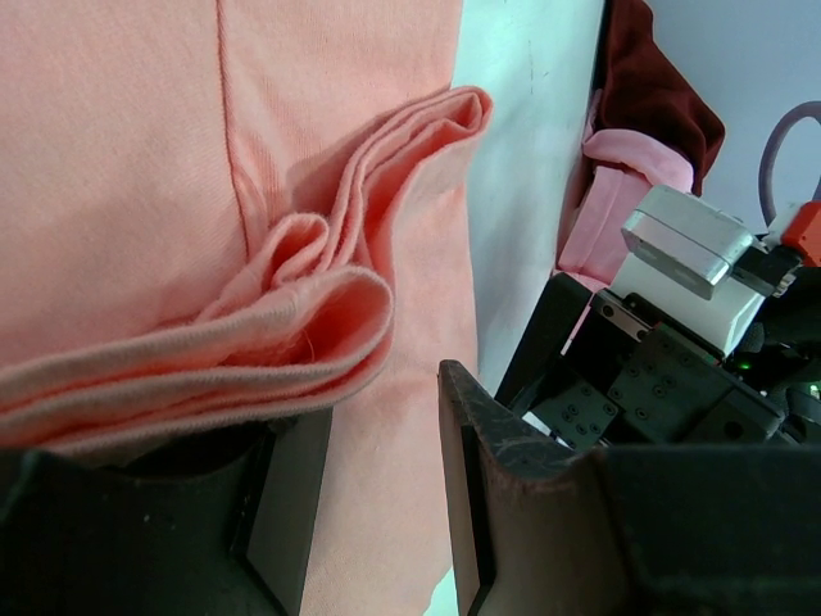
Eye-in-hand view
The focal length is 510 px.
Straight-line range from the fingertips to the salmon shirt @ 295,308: 57 mm.
